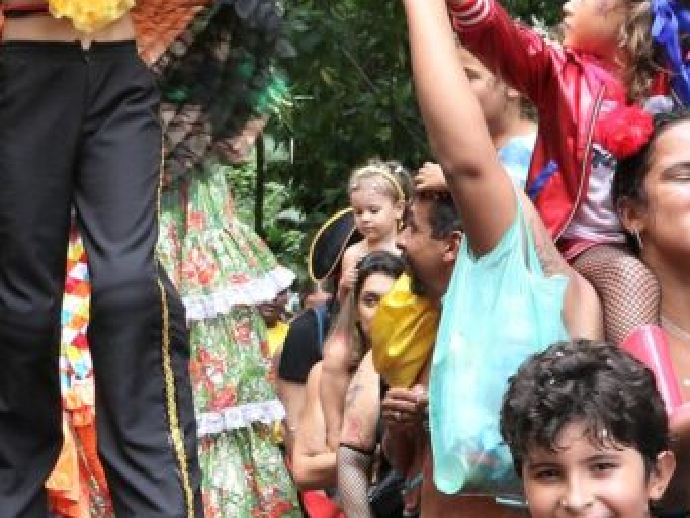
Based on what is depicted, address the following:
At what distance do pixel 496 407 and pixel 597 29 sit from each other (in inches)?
44.5

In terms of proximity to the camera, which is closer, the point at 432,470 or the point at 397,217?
the point at 432,470

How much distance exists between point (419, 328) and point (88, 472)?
1038mm

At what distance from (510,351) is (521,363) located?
0.16 feet

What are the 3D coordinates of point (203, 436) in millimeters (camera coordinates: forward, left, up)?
(6208, 416, -522)

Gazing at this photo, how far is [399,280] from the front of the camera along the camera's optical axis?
19.7ft

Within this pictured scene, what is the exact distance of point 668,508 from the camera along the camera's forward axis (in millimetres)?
4154

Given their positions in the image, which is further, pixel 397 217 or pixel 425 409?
pixel 397 217

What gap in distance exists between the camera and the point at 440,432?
13.9 feet

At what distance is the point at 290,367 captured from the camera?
26.3 feet

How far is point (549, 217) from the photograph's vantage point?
464cm

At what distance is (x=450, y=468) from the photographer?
419 centimetres

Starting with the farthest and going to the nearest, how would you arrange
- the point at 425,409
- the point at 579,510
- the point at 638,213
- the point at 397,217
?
the point at 397,217 > the point at 425,409 > the point at 638,213 > the point at 579,510

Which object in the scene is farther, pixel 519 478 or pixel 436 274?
pixel 436 274

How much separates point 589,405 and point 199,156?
1417 millimetres

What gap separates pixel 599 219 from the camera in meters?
4.56

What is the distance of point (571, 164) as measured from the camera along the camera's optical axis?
4.56m

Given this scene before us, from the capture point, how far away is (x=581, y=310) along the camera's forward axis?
14.1ft

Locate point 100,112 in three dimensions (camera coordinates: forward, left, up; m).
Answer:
(4.56, 0.53, 0.32)

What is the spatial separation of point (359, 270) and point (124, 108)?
249cm

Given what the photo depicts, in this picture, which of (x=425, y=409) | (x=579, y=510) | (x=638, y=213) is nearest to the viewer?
(x=579, y=510)

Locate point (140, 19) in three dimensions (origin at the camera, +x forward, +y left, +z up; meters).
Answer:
(4.76, 0.46, 0.54)

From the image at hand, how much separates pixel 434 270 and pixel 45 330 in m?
1.27
